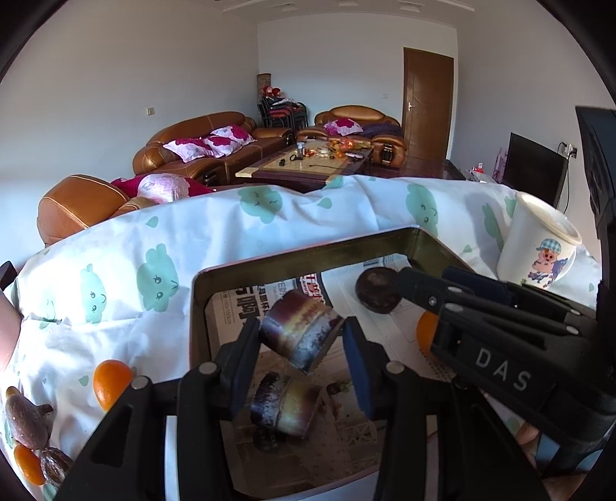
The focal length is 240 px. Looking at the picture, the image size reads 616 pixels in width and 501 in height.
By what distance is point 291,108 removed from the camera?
3.217 metres

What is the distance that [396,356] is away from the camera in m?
0.147

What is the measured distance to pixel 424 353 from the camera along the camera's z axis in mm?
139

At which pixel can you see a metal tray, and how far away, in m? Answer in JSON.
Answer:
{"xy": [299, 260], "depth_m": 0.183}

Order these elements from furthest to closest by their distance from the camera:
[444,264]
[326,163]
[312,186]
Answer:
[326,163] → [312,186] → [444,264]

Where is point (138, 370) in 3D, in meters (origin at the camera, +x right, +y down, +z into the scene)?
(-0.124, 0.081, 0.134)

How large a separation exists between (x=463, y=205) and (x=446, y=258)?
12.0cm

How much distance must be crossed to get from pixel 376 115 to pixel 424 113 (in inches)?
38.46

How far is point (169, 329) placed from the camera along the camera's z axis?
169mm

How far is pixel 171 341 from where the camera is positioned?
0.530 feet

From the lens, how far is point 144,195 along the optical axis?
39.44 inches

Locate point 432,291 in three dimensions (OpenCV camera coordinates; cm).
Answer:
(6.6, 1.4, 10.5)

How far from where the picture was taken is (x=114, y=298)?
18.0 cm

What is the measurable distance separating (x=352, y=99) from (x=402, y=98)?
2.844ft

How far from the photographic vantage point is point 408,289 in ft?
0.409

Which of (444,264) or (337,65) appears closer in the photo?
(444,264)

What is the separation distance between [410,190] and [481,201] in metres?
0.122

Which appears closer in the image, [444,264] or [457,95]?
[444,264]
